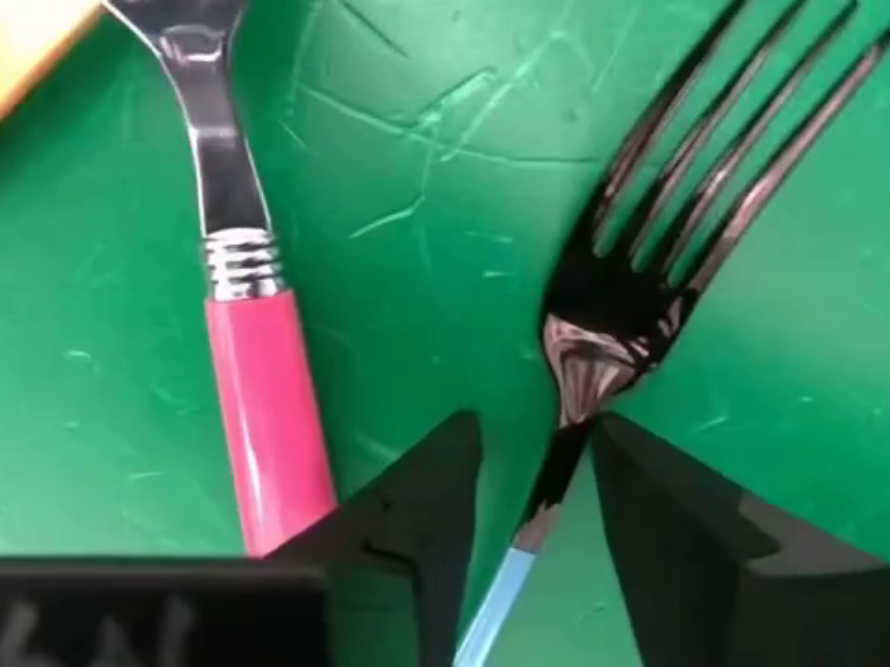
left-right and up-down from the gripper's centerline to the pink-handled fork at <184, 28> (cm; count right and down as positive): (-5.0, -6.6)
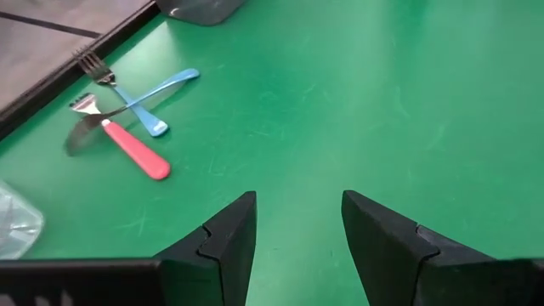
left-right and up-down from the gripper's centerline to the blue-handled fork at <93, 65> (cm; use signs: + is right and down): (-25.6, -4.5)
